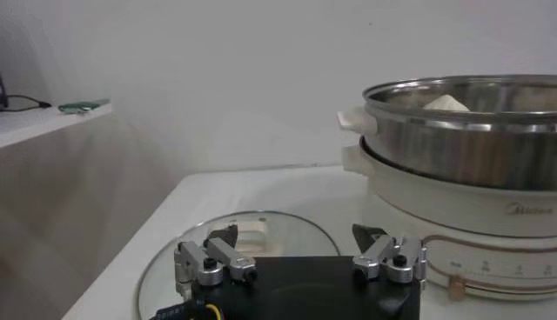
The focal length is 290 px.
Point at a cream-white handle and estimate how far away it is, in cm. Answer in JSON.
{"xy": [357, 121], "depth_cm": 37.0}
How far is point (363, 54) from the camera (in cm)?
64.8
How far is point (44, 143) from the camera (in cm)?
77.0
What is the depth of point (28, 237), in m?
0.89
